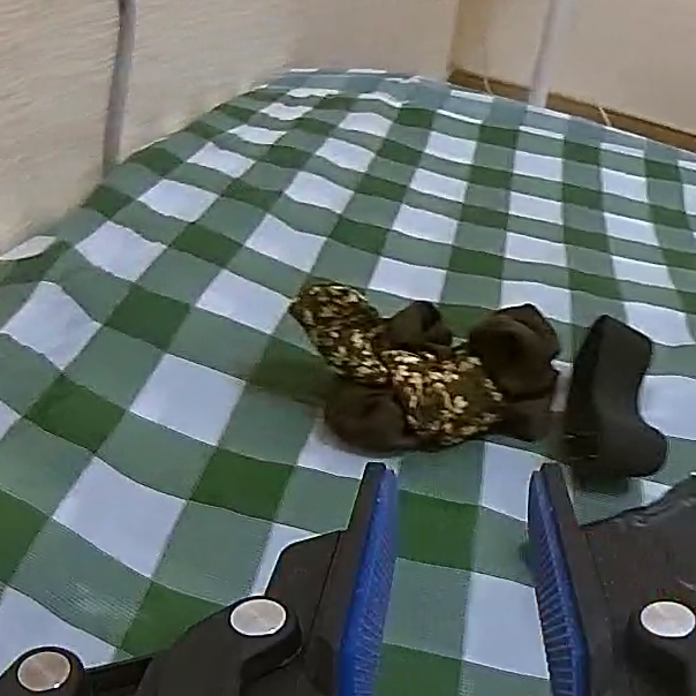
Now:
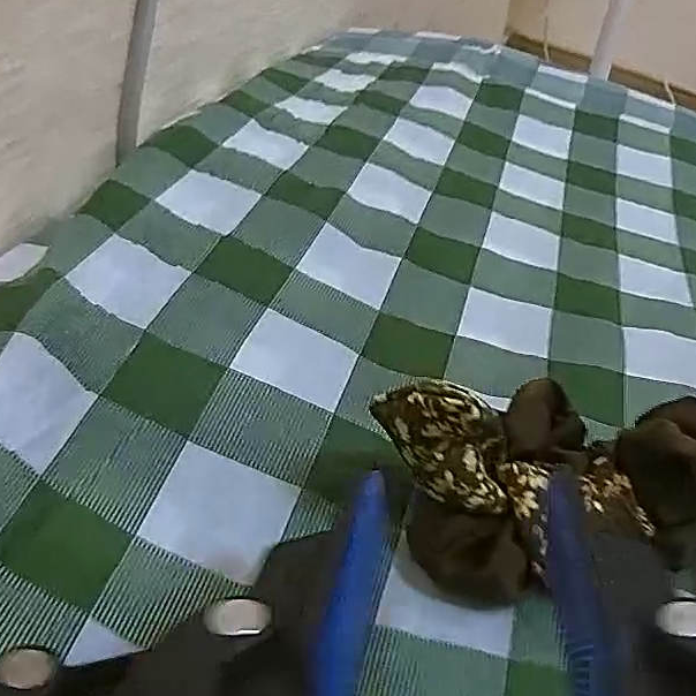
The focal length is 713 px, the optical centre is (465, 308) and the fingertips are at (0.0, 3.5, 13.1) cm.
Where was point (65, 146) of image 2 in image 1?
[64, 162]
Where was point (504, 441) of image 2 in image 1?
[386, 333]
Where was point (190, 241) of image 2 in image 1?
[165, 226]
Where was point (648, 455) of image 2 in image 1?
[488, 336]
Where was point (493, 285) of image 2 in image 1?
[399, 254]
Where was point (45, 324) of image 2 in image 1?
[61, 277]
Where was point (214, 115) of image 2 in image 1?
[180, 140]
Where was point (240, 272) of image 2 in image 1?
[202, 246]
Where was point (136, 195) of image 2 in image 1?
[122, 195]
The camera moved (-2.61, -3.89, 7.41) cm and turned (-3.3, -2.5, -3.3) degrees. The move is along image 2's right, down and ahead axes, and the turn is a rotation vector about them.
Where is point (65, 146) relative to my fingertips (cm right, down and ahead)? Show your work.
In image 1: (64, 162)
Lens distortion: too large to triangulate
Estimated depth ~ 24.3 cm
Right of the camera ~ -15.7 cm
Down from the camera ~ -6.3 cm
Offset = (right, down, depth) - fingertips = (-15.7, -6.3, 24.3) - (0.0, 3.5, 13.1) = (-15.7, -9.8, 11.2) cm
If I closed now, would that point be between the fingertips? no
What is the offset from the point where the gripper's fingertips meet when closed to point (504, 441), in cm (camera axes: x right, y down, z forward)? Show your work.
In image 1: (386, 333)
Lens distortion: small
Without the rotation = (386, 333) rotated by (3.3, 2.5, 3.3) degrees = (417, 288)
Parallax in y = 288 - 441 = -153 px
Pixels from centre = 288 - 308 = -20 px
Depth = (focal length * move down - pixels from centre * move ahead) / parallax = (713 * (-3.89) - (-20) * 7.41) / (-153) = (-2773.57 - (-148.2)) / (-153) = -2625.37 / (-153) = 17.2 cm
Right of the camera = (x - centre x) * depth / focal length = (504 - 465) * 17.2 / 713 = 0.9 cm
Down from the camera = (y - centre y) * depth / focal length = (441 - 308) * 17.2 / 713 = 3.2 cm
Offset = (right, down, depth) - fingertips = (0.9, 3.2, 17.2) - (0.0, 3.5, 13.1) = (0.9, -0.3, 4.1) cm
If I closed now, would that point be between the fingertips? no
